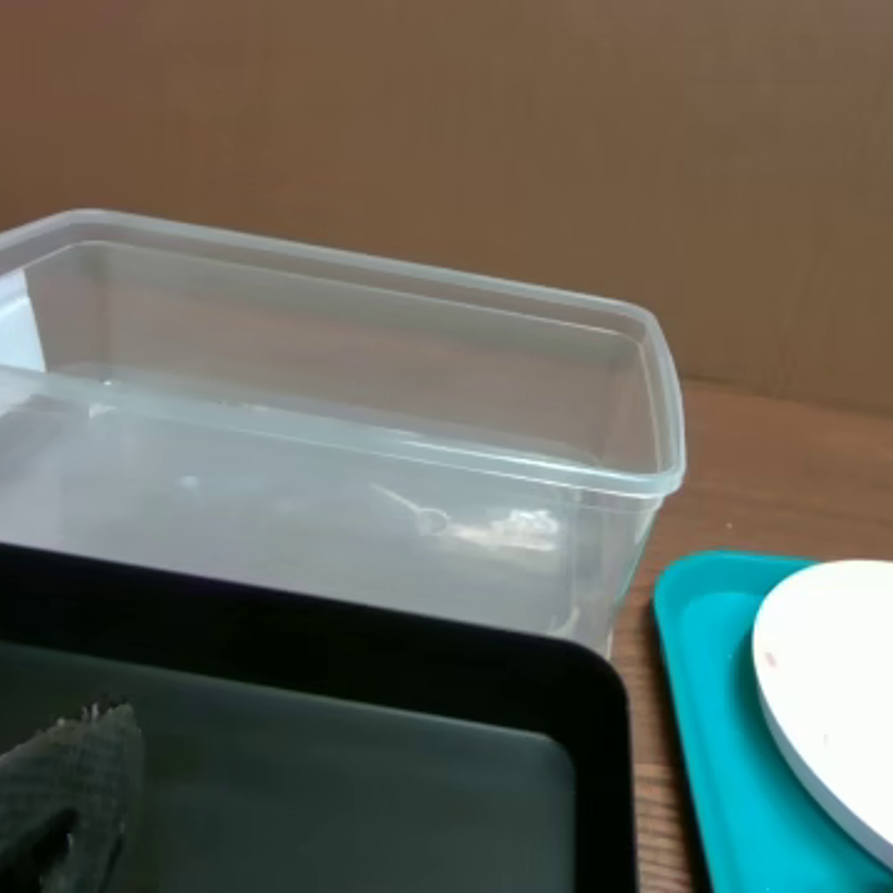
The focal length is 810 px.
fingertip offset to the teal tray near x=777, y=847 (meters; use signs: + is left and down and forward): [-0.09, 0.17, 0.12]
